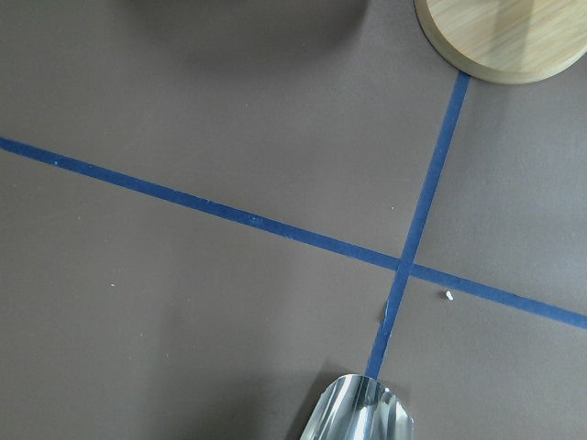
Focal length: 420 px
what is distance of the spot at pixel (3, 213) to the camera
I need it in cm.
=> 34.1 centimeters
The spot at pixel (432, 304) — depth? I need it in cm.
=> 33.0 centimeters
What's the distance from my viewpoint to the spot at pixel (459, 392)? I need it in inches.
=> 12.9 inches
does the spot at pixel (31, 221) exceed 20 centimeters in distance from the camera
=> Yes
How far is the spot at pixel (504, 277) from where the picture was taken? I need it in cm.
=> 32.9 centimeters
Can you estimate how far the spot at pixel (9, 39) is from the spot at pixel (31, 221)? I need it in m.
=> 0.150 meters
